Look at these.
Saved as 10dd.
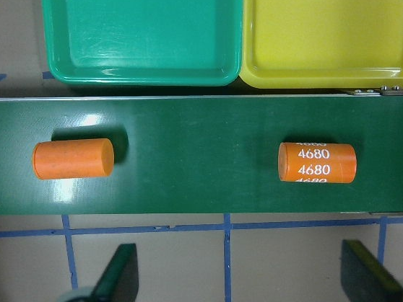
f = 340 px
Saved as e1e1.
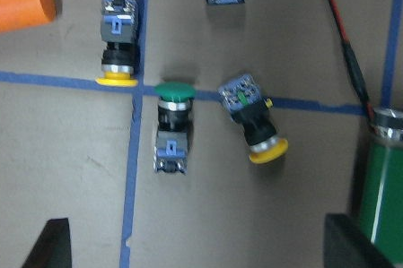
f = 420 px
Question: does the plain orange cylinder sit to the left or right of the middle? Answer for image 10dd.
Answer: left

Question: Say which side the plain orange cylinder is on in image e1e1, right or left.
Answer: left

